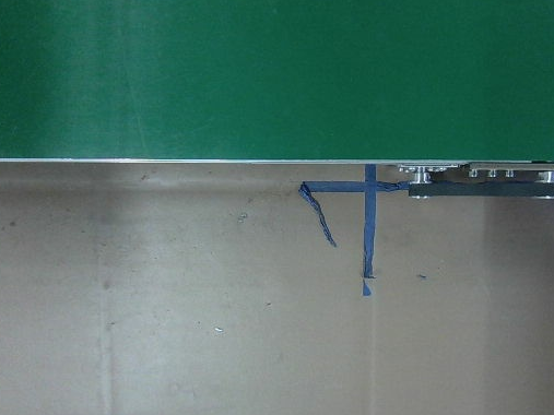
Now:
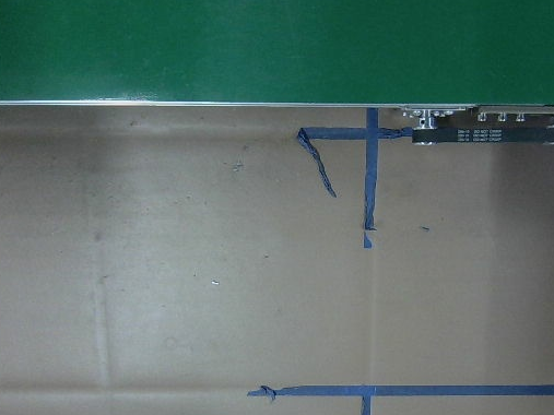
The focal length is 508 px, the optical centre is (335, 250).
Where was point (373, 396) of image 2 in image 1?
out of view
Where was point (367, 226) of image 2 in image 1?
[366, 275]
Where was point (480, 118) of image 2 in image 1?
[471, 174]
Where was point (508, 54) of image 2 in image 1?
[496, 115]
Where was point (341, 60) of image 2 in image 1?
[341, 122]
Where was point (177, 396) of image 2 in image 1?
out of view
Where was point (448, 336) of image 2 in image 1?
[446, 382]
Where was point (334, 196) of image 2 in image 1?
[335, 245]
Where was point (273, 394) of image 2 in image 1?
out of view
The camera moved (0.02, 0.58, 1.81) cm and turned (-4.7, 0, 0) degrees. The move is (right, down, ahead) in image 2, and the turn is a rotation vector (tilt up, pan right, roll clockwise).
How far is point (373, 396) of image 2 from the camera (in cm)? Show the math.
Same point in image 1: out of view, so can't triangulate
Estimated depth ≈ 48.5 cm
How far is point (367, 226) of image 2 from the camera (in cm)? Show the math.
Same point in image 1: (366, 275)
Lens distortion: small
With the camera's turn undone = (366, 275) rotated by (4.7, 0, 0) degrees = (366, 233)
Shift in y = 233 - 226 = 7 px, too small to triangulate
Estimated depth ≈ 45.7 cm
